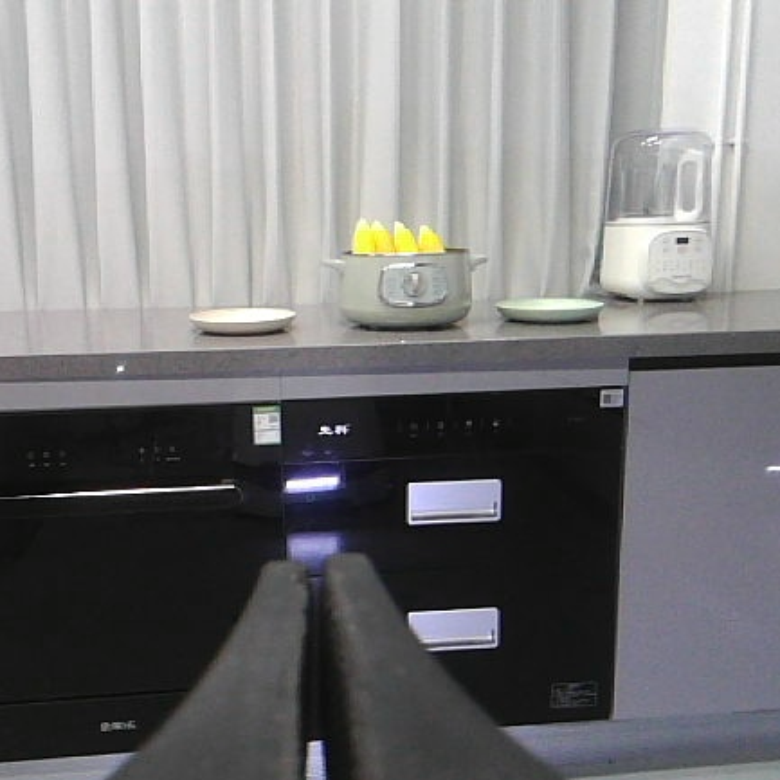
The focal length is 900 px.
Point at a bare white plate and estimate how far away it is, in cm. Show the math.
Location: (233, 319)
Endpoints: (193, 321), (290, 321)
Size in the image = 290 − 193 = 97 px
Real size ≈ 17.0 cm
Distance from the camera = focal length × real size / size in the image = 900 × 17.0 / 97 = 157.7 cm
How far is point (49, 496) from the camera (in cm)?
143.9
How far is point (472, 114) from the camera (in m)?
1.983
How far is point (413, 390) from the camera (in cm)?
146.4
